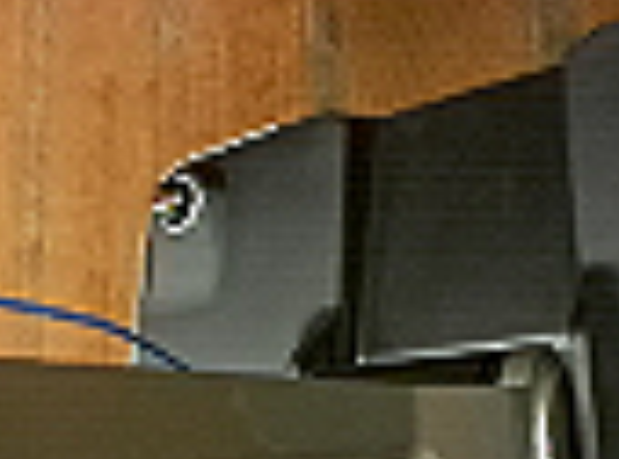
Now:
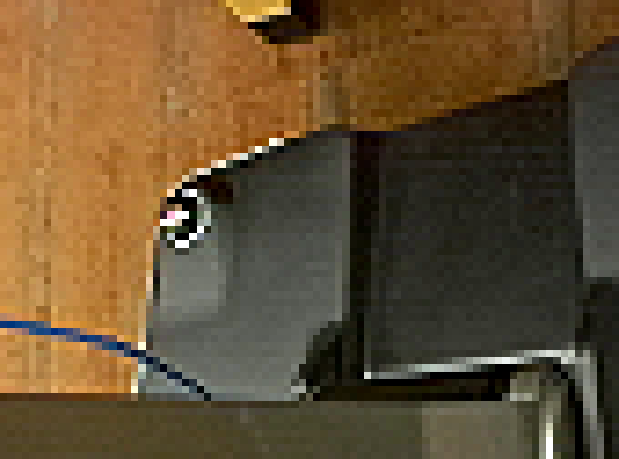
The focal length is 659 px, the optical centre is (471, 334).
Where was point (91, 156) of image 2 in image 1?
[84, 89]
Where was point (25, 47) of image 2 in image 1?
out of view
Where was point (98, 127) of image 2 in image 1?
[91, 60]
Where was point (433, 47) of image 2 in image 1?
out of view
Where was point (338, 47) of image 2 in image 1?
out of view
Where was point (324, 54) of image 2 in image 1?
out of view
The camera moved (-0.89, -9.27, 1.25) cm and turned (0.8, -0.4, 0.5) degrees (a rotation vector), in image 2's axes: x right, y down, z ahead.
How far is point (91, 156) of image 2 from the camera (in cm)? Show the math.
Same point in image 1: (84, 89)
Lens distortion: small
Corrected for the turn = (84, 89) rotated by (-0.8, 0.4, -0.5) degrees = (90, 104)
Disparity in y = 104 − 156 = -52 px
Pixels from centre = 104 − 334 = -230 px
Depth = (focal length × move down − pixels from centre × move ahead) ÷ disparity = (659 × (-9.27) − (-230) × 1.25) ÷ (-52) = (-6108.93 − (-287.5)) ÷ (-52) = -5821.43 ÷ (-52) = 112.0 cm
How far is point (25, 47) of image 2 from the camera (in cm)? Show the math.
Same point in image 1: out of view, so can't triangulate
Depth ≈ 123.0 cm
